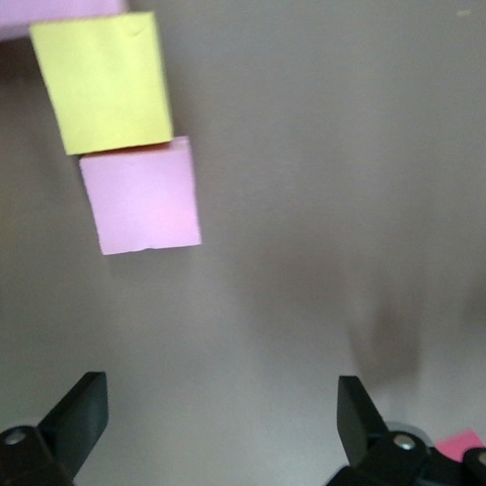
Prompt: Which direction on screen, down or up, brings the pink block @ (140, 187) to the yellow block @ (101, 68)?
Response: Up.

Prompt: Relative to the pink block @ (140, 187), is the gripper on the right or the left in this photo?
Response: Right.

Prompt: What lateral direction in this image must the yellow block @ (101, 68) travel to become aligned with the gripper?
Response: Right.

